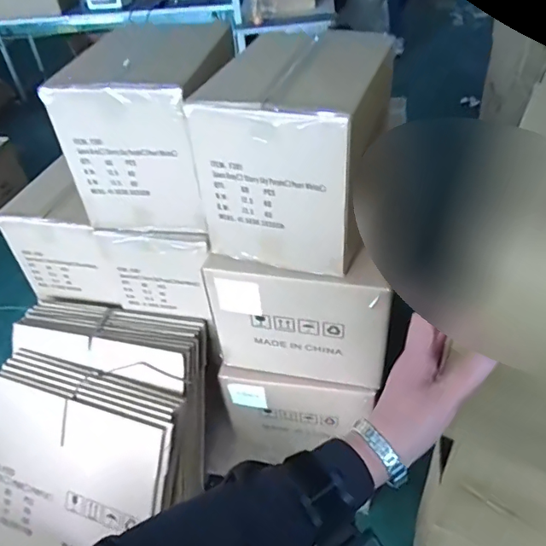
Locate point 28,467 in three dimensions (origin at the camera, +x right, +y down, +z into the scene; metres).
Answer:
(-0.651, 0.519, 1.290)

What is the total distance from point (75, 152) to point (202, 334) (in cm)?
56.6

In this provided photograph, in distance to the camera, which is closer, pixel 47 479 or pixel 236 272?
pixel 236 272

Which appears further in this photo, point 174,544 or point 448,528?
point 448,528

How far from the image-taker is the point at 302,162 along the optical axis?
0.891 metres

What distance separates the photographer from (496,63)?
6.596ft

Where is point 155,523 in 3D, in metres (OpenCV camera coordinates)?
(-0.085, 0.181, 0.350)

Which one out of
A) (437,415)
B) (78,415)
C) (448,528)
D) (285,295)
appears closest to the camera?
(437,415)

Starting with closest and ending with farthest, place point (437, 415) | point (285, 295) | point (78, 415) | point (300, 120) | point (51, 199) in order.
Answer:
point (437, 415), point (300, 120), point (285, 295), point (78, 415), point (51, 199)

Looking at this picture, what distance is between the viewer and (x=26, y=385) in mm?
1279

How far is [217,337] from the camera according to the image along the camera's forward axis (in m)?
1.351

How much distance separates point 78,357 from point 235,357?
1.395 feet

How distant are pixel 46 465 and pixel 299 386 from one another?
69.9 centimetres

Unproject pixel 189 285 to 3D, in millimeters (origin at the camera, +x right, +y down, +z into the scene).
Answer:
(-223, 33, 1297)

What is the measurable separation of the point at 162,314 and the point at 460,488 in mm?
989

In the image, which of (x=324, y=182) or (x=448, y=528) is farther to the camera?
(x=324, y=182)

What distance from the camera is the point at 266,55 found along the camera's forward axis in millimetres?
1035

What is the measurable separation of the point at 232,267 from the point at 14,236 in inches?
26.49

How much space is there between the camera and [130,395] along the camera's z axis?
1267 mm

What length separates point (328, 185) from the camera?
2.975 feet

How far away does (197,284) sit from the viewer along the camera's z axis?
1.291 m

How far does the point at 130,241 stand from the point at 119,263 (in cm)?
9.6

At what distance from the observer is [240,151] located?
0.904m
